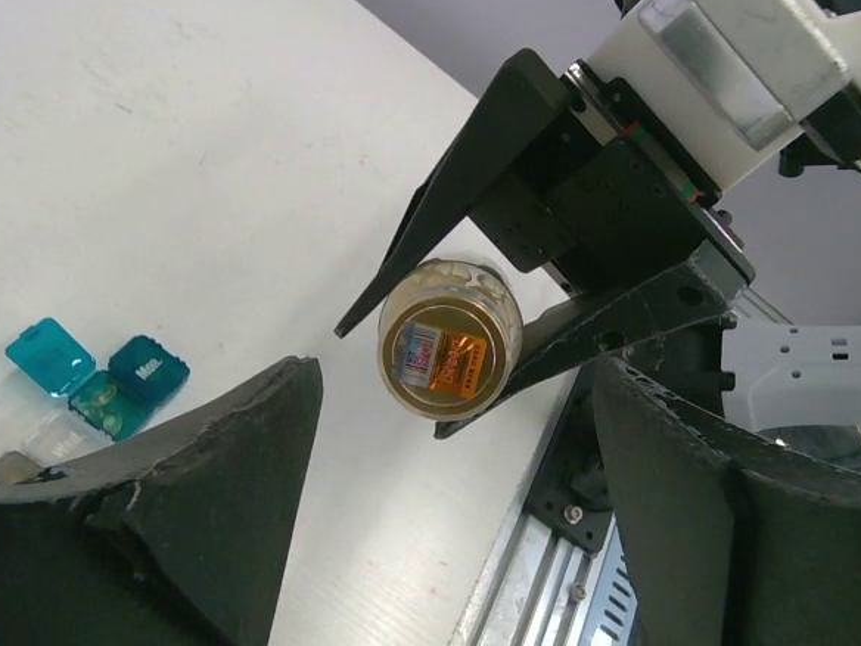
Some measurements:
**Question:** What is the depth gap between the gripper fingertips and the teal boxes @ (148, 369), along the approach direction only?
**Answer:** Approximately 10.0 centimetres.

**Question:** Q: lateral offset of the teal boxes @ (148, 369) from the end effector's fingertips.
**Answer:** Left by 18.1 centimetres.

